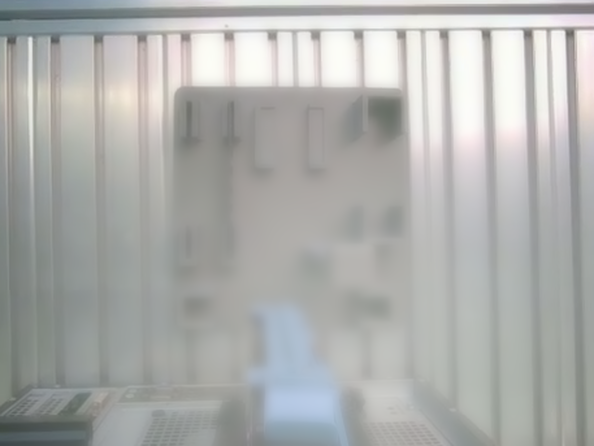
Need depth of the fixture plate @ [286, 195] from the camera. 45.8 cm
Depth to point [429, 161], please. 48.2 cm
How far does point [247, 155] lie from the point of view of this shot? 45.4 cm
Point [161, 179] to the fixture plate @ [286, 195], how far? 11.3 cm
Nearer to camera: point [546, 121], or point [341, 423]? Point [341, 423]
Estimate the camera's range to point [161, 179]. 45.5 cm
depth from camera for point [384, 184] 47.0 cm
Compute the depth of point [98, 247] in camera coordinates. 45.0 cm
